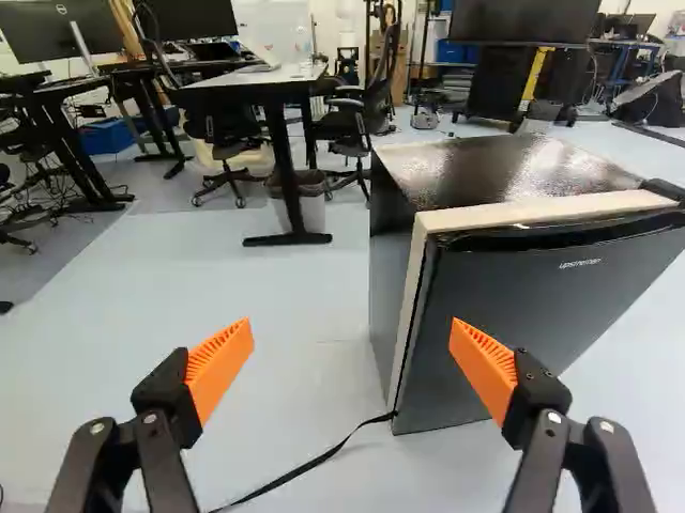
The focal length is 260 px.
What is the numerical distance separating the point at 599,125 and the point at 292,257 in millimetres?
5033

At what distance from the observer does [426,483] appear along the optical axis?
0.751 metres

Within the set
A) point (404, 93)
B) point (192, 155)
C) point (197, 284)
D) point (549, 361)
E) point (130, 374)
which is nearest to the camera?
point (549, 361)

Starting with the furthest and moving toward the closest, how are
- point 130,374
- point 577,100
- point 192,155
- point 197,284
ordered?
point 577,100 → point 192,155 → point 197,284 → point 130,374

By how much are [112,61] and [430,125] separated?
11.398 feet

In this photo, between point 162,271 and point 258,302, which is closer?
point 258,302

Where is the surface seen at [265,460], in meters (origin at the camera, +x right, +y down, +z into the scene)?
(-0.278, 0.615, 0.806)

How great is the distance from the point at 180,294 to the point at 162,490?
5.089 ft

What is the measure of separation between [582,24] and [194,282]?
4779 millimetres

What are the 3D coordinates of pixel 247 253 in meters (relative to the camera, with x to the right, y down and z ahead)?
(-0.660, -0.086, 1.597)

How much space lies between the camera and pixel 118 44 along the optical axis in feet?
5.507

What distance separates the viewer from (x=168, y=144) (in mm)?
3286

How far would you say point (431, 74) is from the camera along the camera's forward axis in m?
4.325

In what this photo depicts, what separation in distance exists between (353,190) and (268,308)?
1339 millimetres

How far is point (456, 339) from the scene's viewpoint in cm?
17.7

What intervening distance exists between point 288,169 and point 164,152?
9.304 ft

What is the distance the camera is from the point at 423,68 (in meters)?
4.240

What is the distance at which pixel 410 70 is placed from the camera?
172.67 inches

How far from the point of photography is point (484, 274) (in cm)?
37.0

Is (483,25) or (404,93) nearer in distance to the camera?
(483,25)

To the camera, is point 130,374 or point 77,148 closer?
point 130,374

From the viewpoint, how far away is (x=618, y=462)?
8.5 cm

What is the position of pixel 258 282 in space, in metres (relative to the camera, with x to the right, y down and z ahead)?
(-0.522, 0.083, 1.406)
